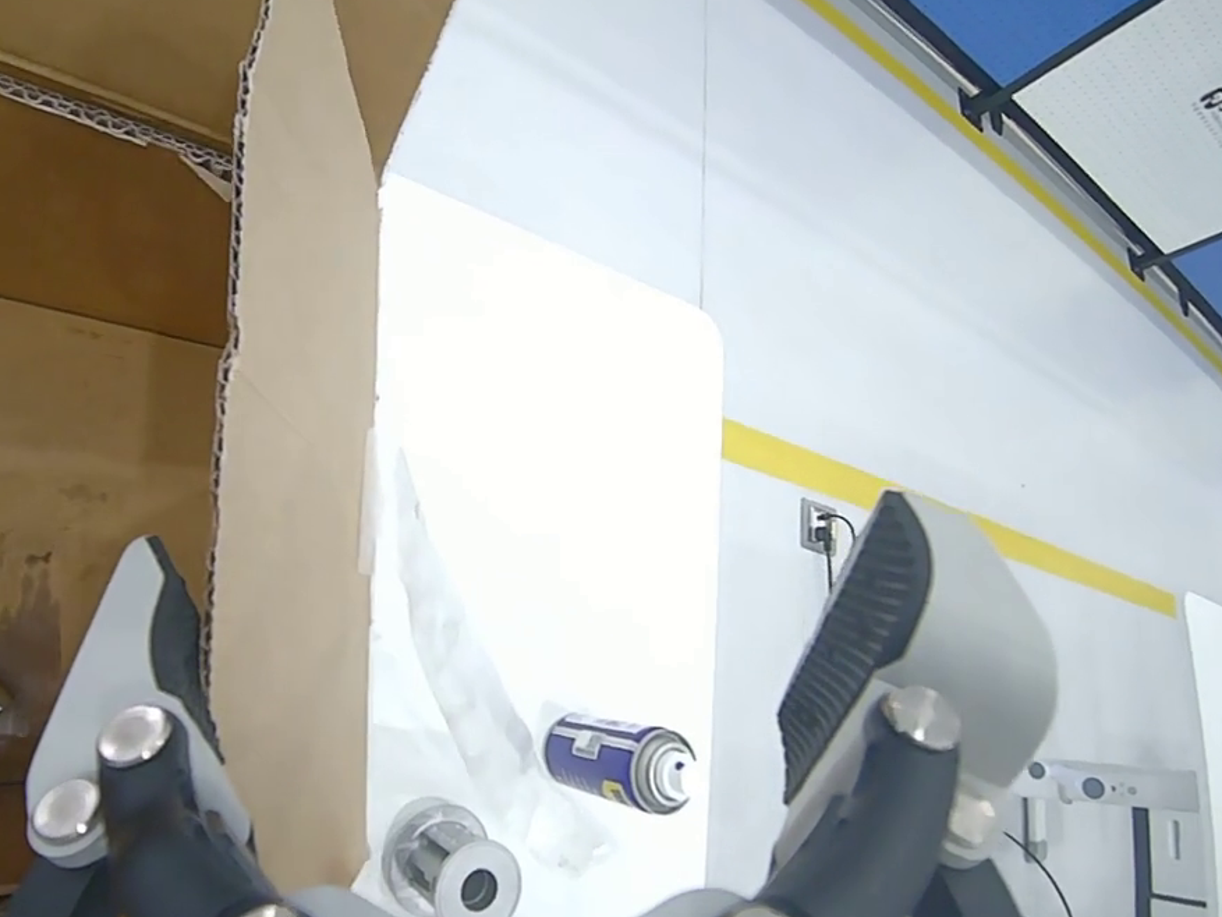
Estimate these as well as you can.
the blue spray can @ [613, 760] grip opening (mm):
39
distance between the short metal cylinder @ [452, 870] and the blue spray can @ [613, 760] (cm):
9.4
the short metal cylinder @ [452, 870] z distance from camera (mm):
316
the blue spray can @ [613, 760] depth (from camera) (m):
0.354
